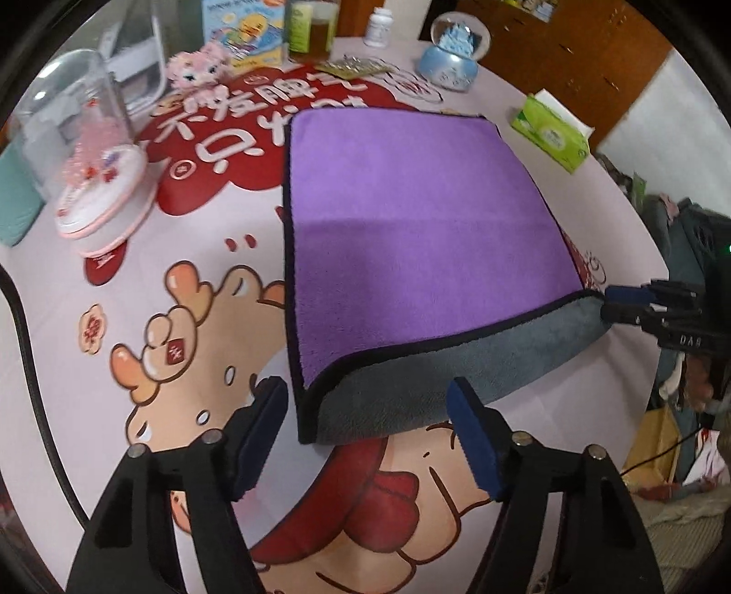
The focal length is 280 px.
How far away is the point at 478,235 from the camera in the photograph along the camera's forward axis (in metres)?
0.22

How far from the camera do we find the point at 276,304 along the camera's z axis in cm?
17.5

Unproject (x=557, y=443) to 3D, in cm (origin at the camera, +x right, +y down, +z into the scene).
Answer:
(15.9, 11.1, 17.2)

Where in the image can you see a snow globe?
(452, 50)

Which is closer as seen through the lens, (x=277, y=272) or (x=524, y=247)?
(x=277, y=272)

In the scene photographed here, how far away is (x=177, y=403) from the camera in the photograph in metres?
0.14

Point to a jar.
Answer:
(313,30)

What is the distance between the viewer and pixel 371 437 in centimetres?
14.2

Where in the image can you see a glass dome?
(87, 151)

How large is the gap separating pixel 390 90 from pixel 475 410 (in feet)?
1.36

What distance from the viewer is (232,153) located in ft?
0.71

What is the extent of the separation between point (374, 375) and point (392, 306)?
0.167 ft

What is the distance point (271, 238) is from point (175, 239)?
0.08 meters

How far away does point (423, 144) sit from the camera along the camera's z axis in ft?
0.85

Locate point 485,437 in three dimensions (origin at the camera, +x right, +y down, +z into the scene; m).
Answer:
(0.037, 0.039, 0.074)

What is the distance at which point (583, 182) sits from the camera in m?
0.34

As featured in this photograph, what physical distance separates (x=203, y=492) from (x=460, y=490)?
0.534 feet

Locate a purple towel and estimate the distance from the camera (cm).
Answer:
[411,219], 21.4 cm

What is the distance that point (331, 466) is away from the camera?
0.15m

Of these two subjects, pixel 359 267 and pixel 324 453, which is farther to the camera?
pixel 359 267

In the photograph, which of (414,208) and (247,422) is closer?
(247,422)

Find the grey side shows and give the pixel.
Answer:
[434, 379]
